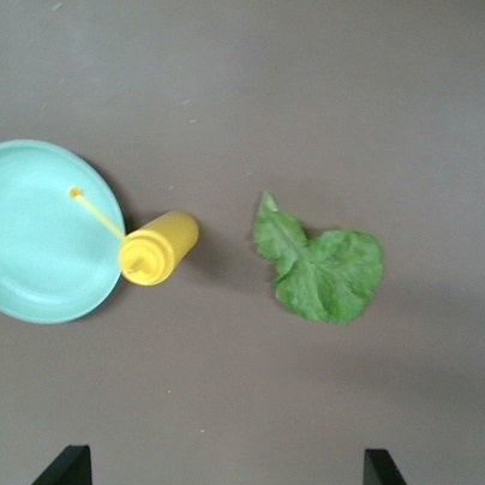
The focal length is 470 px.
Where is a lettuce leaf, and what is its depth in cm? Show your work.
Pixel: (329, 273)
Endpoints: (254, 242), (373, 291)
Size in pixels = √((373 - 254)² + (291 - 242)²) = 129 px
Actual size ≈ 14.5 cm
Distance = focal length × actual size / size in pixels = 470 × 14.5 / 129 = 52.8 cm
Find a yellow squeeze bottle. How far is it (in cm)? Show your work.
Pixel: (154, 249)
Endpoints: (146, 225), (172, 271)
Size in pixels = √((172 - 146)² + (271 - 225)²) = 53 px
Actual size ≈ 4.5 cm
Distance = focal length × actual size / size in pixels = 470 × 4.5 / 53 = 39.9 cm
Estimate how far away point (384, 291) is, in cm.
53.2
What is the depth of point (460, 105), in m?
0.475
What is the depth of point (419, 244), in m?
0.516
